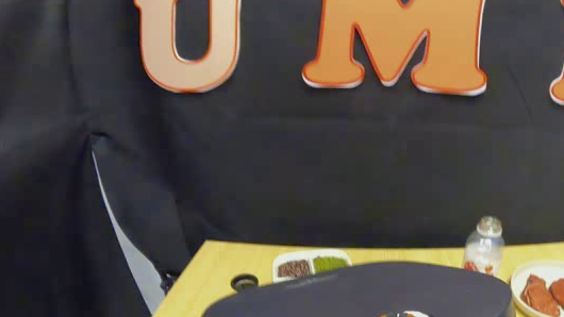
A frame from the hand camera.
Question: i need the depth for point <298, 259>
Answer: About 67.9 centimeters.

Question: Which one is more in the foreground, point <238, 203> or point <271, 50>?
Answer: Point <271, 50>.

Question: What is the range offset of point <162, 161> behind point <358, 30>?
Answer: About 31.6 centimeters.

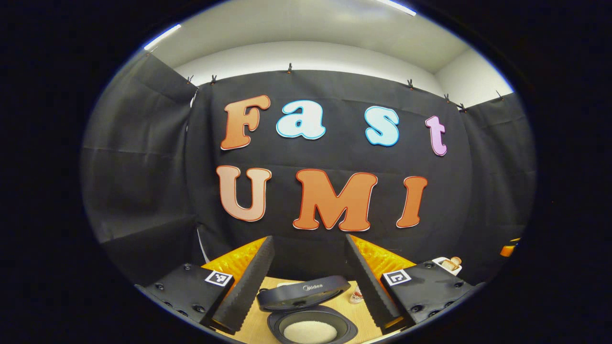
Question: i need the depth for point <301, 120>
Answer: About 68.2 centimeters.

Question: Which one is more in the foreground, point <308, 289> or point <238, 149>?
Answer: Point <308, 289>.

